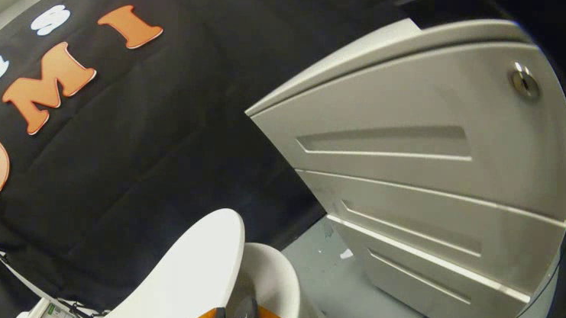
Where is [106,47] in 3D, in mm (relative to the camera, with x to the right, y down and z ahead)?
(-646, -573, 731)

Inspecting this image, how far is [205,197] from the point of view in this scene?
3.311ft

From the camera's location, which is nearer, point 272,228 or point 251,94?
point 251,94

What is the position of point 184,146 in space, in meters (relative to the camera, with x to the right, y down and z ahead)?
(-0.381, -0.066, 0.935)

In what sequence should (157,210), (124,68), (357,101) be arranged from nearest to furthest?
(357,101)
(124,68)
(157,210)

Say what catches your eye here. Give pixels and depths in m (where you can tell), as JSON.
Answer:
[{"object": "grey cabinet", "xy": [426, 177], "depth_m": 0.261}, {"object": "white toilet lid", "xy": [177, 292]}]

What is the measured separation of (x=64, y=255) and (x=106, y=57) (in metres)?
1.05

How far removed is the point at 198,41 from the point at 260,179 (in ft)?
2.40

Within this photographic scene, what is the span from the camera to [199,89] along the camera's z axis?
915 millimetres

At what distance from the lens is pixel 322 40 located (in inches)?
41.75

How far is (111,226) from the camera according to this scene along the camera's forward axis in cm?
85.2

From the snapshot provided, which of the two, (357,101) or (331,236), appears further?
(331,236)

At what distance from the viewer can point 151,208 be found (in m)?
0.92

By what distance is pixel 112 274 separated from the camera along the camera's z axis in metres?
0.88

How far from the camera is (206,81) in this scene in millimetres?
920

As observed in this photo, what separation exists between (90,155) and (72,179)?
146 mm

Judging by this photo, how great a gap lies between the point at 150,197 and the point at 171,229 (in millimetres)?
195

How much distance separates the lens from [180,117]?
908 millimetres
